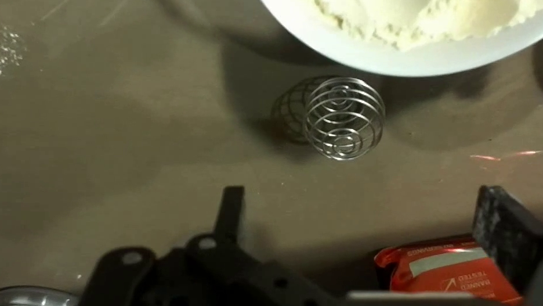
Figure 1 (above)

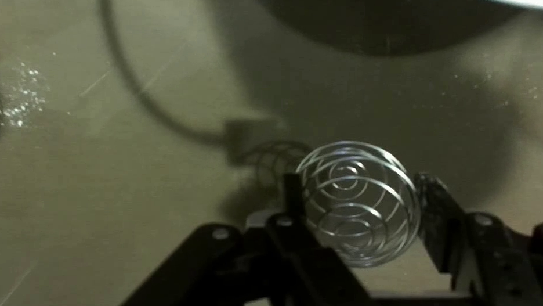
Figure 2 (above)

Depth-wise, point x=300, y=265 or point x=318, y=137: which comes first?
point x=300, y=265

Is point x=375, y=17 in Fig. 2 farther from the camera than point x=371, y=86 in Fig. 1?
no

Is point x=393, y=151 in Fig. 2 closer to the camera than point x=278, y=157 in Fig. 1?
yes

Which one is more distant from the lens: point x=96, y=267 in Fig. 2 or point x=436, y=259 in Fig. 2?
point x=96, y=267 in Fig. 2

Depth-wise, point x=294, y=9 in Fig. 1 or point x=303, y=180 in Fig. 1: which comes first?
point x=294, y=9 in Fig. 1

